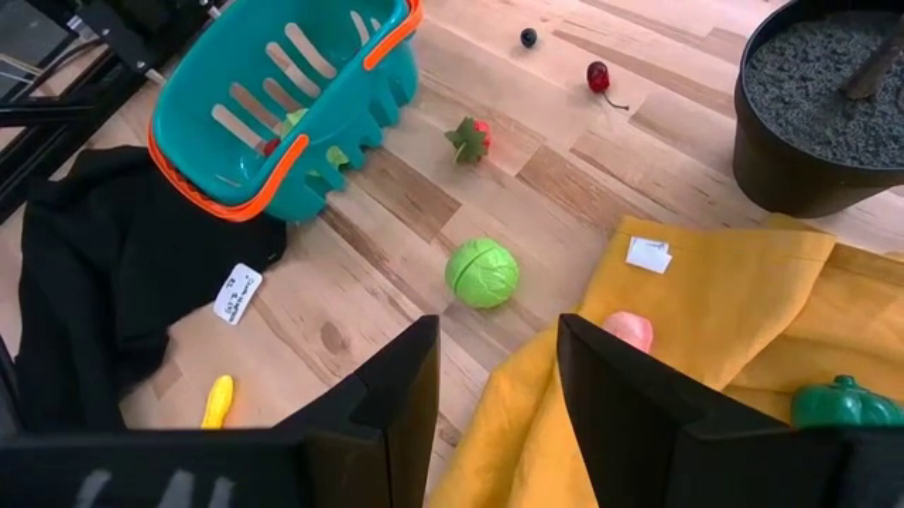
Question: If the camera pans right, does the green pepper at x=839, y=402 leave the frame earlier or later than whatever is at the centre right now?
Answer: later

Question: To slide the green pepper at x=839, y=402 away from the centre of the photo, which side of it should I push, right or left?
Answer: left

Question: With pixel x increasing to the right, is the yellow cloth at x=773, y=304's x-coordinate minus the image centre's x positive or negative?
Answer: positive

